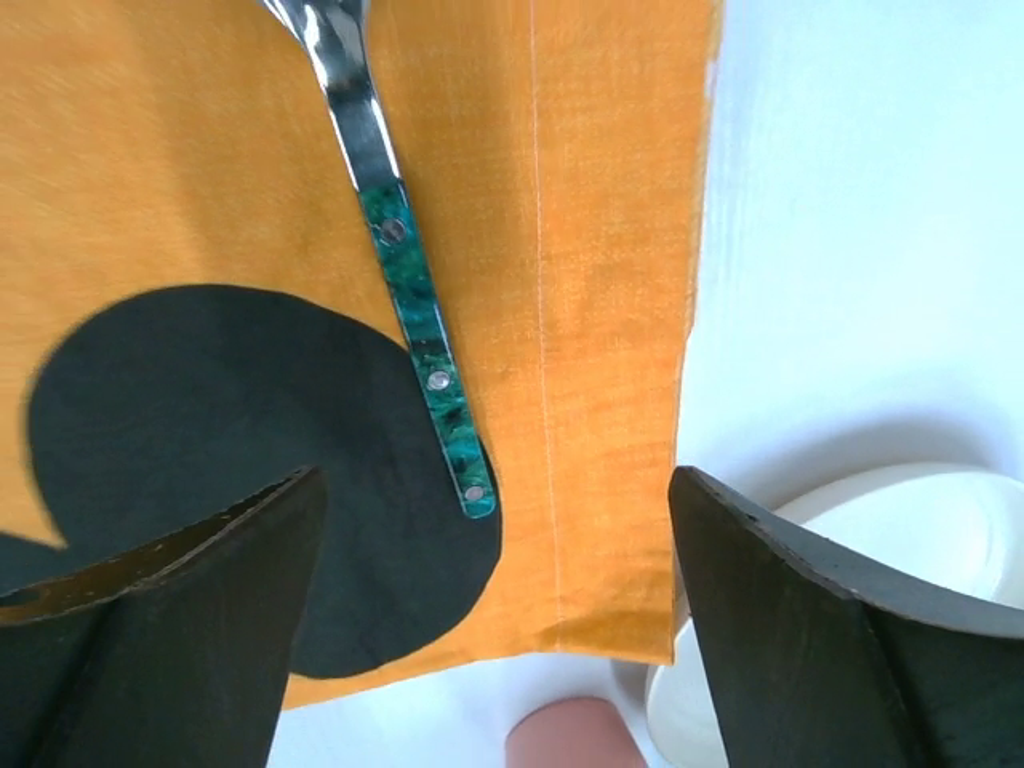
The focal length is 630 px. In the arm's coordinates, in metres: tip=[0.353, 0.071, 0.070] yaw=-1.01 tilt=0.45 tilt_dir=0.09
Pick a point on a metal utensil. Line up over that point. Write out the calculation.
Metal utensil: at (328, 28)
Spot straight below the gripper: (465, 388)
Gap right in the image ≈ -0.029 m
Gap up in the image ≈ 0.094 m
Image right, in the arm's axes = (cos(yaw), sin(yaw)) = (cos(-1.01), sin(-1.01)) = (0.532, -0.847)
Image up, in the arm's axes = (-sin(yaw), cos(yaw)) = (0.847, 0.532)
Move = gap right · image right + gap up · image up = -0.029 · (0.532, -0.847) + 0.094 · (0.847, 0.532) = (0.064, 0.075) m
New position = tip + move = (0.353, 0.071) + (0.064, 0.075) = (0.417, 0.146) m
Length of the move = √(0.064² + 0.075²) = 0.099 m
Lined up before the move (within 0.02 m)? 0.099 ≥ 0.02, so no
